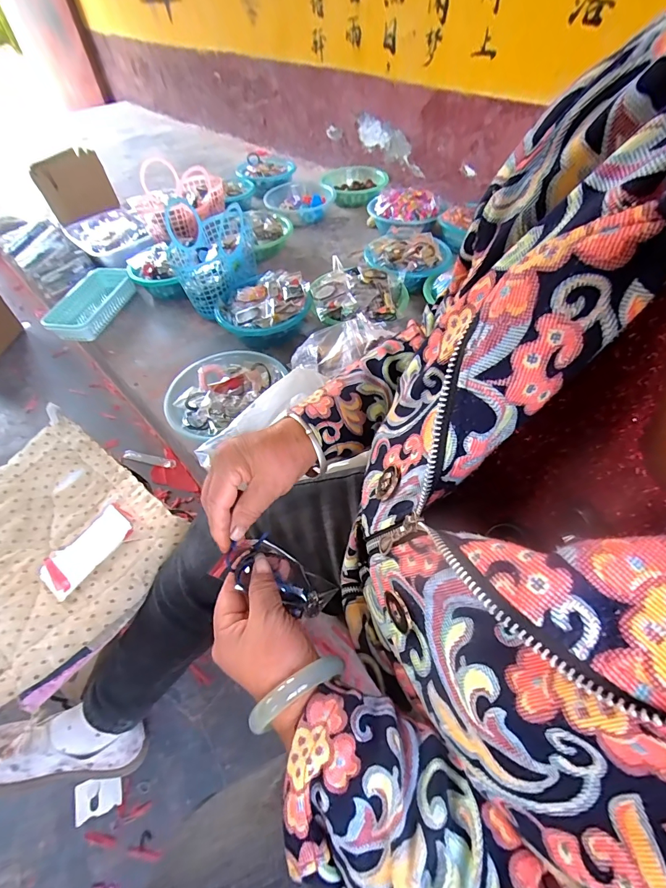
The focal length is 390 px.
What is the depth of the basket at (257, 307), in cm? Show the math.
Endpoints: (214, 310), (309, 310)
Actual size: about 22.9 cm
Size in the image = 309 - 214 = 95 px
Distance from the camera = focal length * actual size / size in the image = 390 * 22.9 / 95 = 94.0 cm
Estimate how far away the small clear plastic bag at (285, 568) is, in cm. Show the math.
Endpoints: (229, 550), (329, 603)
Actual size: about 10.0 cm
Size in the image = sqrt((329 - 229)^2 + (603 - 550)^2) = 113 px
Distance from the camera = focal length * actual size / size in the image = 390 * 10.0 / 113 = 34.5 cm
